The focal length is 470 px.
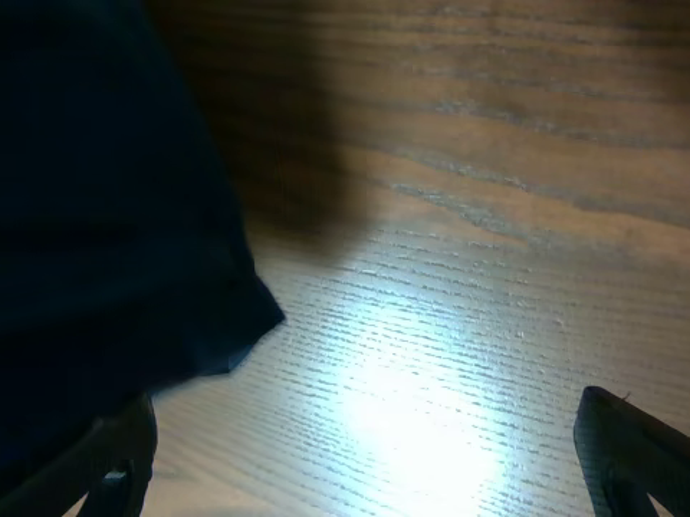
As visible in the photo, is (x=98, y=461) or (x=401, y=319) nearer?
(x=98, y=461)

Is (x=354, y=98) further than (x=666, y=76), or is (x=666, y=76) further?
(x=354, y=98)

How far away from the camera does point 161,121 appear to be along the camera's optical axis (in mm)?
193

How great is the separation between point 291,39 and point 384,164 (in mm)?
73

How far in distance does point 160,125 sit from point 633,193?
19.0 centimetres

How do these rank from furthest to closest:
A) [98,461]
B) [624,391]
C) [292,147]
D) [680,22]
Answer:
[292,147], [624,391], [680,22], [98,461]

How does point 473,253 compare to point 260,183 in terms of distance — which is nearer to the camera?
point 473,253

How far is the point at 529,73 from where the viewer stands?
0.181 metres

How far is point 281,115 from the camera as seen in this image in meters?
0.225

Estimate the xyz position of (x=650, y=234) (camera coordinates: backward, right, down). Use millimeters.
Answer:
(-177, 120, -9)

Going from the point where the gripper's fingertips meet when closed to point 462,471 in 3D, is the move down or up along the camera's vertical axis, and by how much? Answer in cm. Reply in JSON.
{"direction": "down", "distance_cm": 7.1}

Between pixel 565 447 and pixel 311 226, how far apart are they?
156 mm

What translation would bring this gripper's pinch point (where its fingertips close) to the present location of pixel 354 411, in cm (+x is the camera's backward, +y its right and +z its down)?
(-14.8, 0.2, 4.5)

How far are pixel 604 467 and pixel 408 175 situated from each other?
14.9 centimetres

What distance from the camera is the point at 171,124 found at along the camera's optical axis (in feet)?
0.641

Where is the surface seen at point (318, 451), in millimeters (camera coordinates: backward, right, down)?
(-257, -14, 106)

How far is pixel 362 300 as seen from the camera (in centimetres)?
22.9

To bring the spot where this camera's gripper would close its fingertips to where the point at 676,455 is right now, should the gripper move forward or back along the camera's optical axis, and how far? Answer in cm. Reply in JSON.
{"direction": "back", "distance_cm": 2.9}

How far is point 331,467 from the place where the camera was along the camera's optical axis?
25.6cm

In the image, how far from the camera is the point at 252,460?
0.907 ft

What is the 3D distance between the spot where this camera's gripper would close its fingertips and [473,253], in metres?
0.127

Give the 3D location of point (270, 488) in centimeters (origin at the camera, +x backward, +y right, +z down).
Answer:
(-27.6, -4.3, 13.6)

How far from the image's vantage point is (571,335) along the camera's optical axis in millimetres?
196

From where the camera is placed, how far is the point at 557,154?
18.4cm

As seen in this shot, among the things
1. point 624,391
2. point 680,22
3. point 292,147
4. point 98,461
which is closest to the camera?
point 98,461

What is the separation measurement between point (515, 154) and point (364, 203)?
0.228 feet
